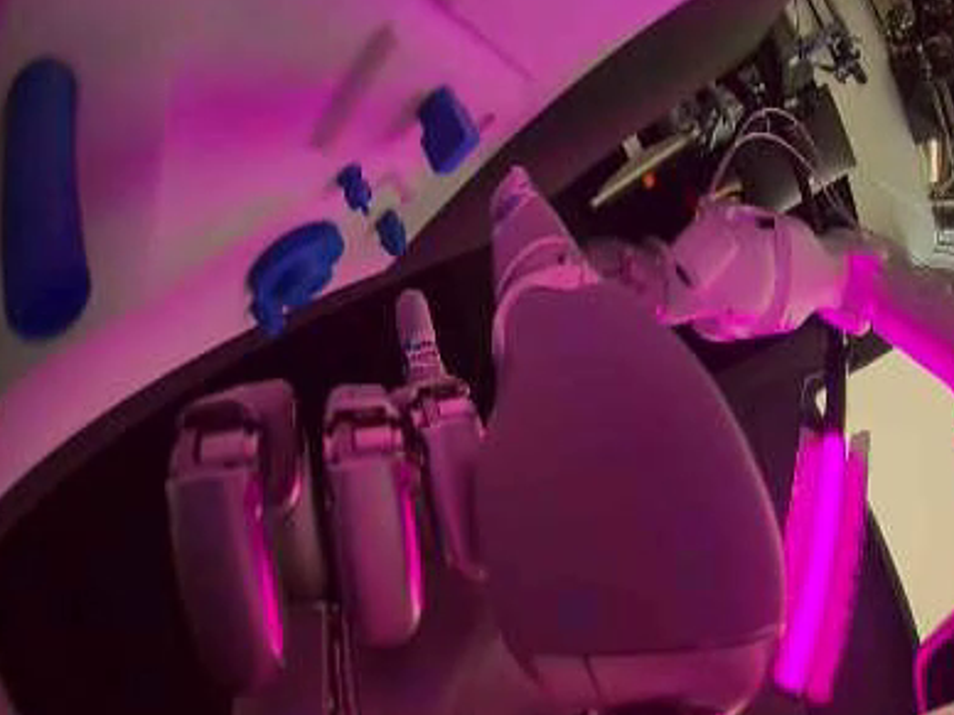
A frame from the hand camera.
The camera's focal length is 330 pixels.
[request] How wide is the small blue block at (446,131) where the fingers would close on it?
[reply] roughly 0.021 m
